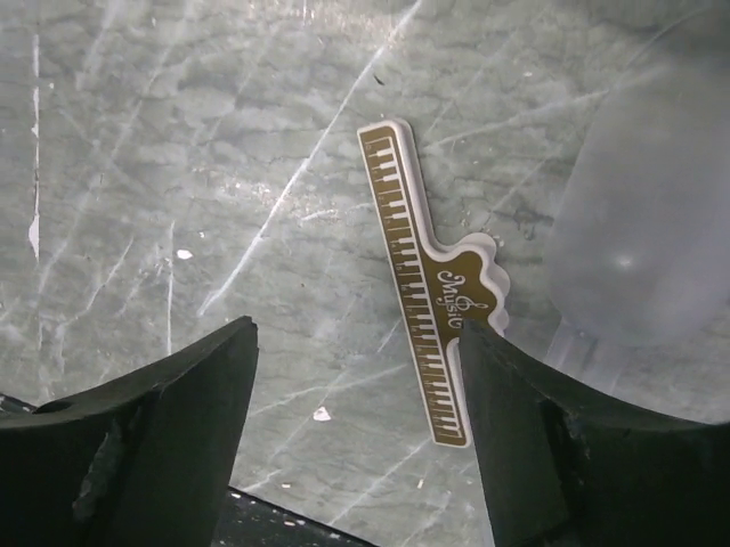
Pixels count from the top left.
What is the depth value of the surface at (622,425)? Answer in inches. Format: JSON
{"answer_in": 2.5}

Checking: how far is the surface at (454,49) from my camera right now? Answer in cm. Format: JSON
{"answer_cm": 16.7}

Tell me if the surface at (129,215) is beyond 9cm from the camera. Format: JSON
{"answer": true}

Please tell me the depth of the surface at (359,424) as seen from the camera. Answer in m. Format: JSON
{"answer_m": 0.228}

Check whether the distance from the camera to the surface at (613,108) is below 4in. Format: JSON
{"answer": false}

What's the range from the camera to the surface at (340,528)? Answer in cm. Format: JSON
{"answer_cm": 25.4}

